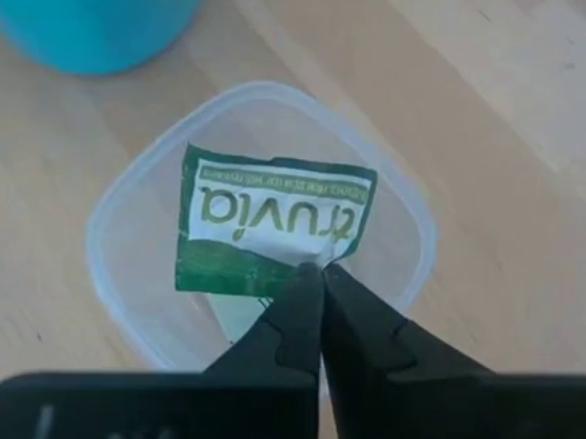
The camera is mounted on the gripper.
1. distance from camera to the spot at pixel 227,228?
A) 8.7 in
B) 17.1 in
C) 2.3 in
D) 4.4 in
D
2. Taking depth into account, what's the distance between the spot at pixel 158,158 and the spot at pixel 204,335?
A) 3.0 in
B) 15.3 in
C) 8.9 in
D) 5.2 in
A
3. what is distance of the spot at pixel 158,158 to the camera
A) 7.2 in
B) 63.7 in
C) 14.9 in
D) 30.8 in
A
